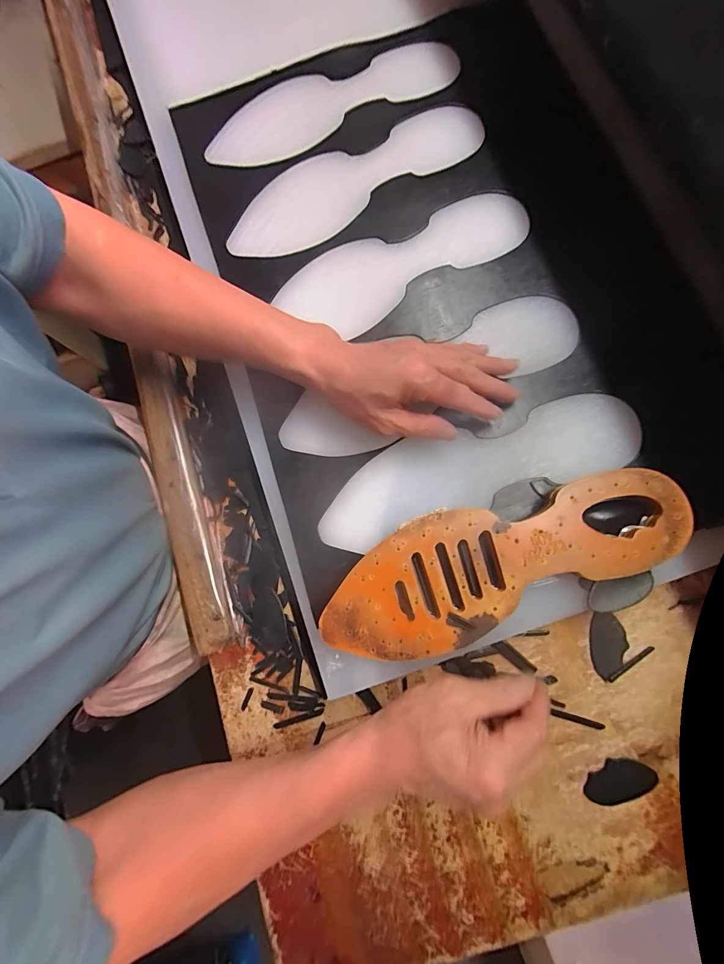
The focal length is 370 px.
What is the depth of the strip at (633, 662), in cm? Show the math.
Edge pixels: (607, 681), (653, 646)
Actual size: about 5.0 cm
Apparent size = sqrt((653 - 607)^2 + (681 - 646)^2) = 58 px
Distance = focal length * actual size / apparent size = 370 * 5.0 / 58 = 31.9 cm
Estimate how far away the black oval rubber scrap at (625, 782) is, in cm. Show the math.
Edge pixels: (583, 794), (655, 771)
Actual size: about 6.3 cm
Apparent size = sqrt((655 - 583)^2 + (794 - 771)^2) = 76 px
Distance = focal length * actual size / apparent size = 370 * 6.3 / 76 = 30.7 cm
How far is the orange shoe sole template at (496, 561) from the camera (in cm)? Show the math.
Edge pixels: (319, 632), (677, 486)
Actual size: about 30.8 cm
Apparent size = sqrt((677 - 319)^2 + (632 - 486)^2) = 387 px
Distance = focal length * actual size / apparent size = 370 * 30.8 / 387 = 29.4 cm
